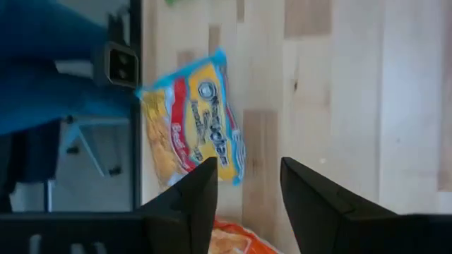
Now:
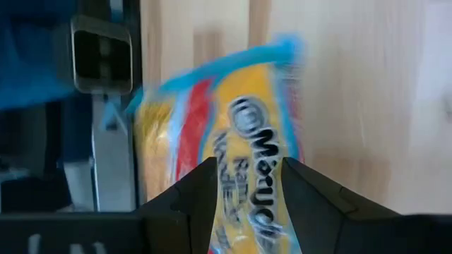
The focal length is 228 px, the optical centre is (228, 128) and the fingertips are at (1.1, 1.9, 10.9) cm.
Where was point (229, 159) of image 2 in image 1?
[200, 113]
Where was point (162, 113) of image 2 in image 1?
[159, 100]
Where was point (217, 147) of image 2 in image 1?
[193, 108]
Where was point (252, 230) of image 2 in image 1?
[212, 144]
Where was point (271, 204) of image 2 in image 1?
[219, 129]
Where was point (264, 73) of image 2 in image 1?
[212, 67]
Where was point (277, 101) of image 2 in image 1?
[220, 81]
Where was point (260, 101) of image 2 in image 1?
[212, 82]
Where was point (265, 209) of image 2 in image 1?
[217, 132]
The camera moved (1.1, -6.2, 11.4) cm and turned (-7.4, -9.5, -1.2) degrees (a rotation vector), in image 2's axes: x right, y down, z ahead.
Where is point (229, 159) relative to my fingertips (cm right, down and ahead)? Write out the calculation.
In image 1: (200, 113)
Lens distortion: small
Without the rotation = (200, 113) rotated by (7.4, 9.5, 1.2) degrees = (238, 83)
Disparity in y = 83 - 159 = -76 px
Pixels from centre = 83 - 128 = -45 px
Depth = (focal length · move down - pixels from centre · move ahead) / disparity = (228 · (-6.2) - (-45) · 11.4) / (-76) = (-1413.6 - (-513)) / (-76) = -900.6 / (-76) = 11.8 cm
Right of the camera = (x - centre x) · depth / focal length = (229 - 228) · 11.8 / 228 = 0.1 cm
Down from the camera = (y - centre y) · depth / focal length = (159 - 128) · 11.8 / 228 = 1.6 cm
From the fingertips = (right, down, depth) - fingertips = (0.1, 1.6, 11.8) - (1.1, 1.9, 10.9) = (-1.0, -0.3, 0.9) cm
Is that point where the fingertips would close? maybe
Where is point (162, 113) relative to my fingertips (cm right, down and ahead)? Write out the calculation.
In image 1: (159, 100)
Lens distortion: small
Without the rotation = (159, 100) rotated by (7.4, 9.5, 1.2) degrees = (198, 70)
Disparity in y = 70 - 113 = -43 px
Pixels from centre = 70 - 128 = -58 px
Depth = (focal length · move down - pixels from centre · move ahead) / disparity = (228 · (-6.2) - (-58) · 11.4) / (-43) = (-1413.6 - (-661.2)) / (-43) = -752.4 / (-43) = 17.5 cm
Right of the camera = (x - centre x) · depth / focal length = (162 - 228) · 17.5 / 228 = -5.1 cm
Down from the camera = (y - centre y) · depth / focal length = (113 - 128) · 17.5 / 228 = -1.2 cm
From the fingertips = (right, down, depth) - fingertips = (-5.1, -1.2, 17.5) - (1.1, 1.9, 10.9) = (-6.2, -3.1, 6.6) cm
Is that point where the fingertips would close? no
